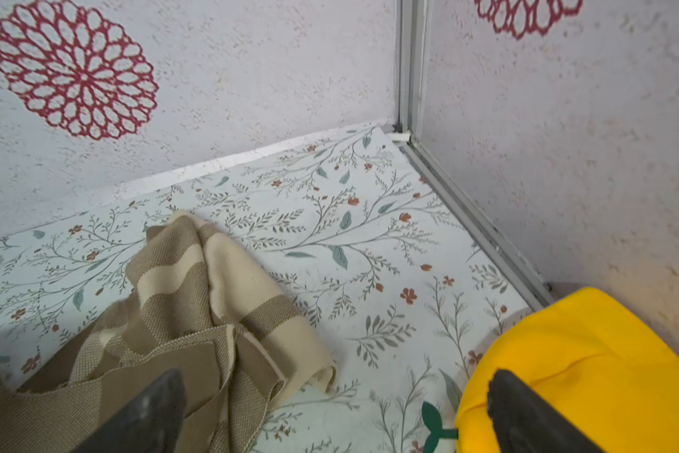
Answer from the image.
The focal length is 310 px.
[request] Does the end effector need a leftward or rightward shift to align with the brown cloth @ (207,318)?
[A] right [B] left
[reply] [B] left
[request] How far ahead of the fingertips is the brown cloth, measured along the gripper's pointing direction?
[A] 16.3 centimeters [B] 32.0 centimeters
[reply] [A] 16.3 centimeters
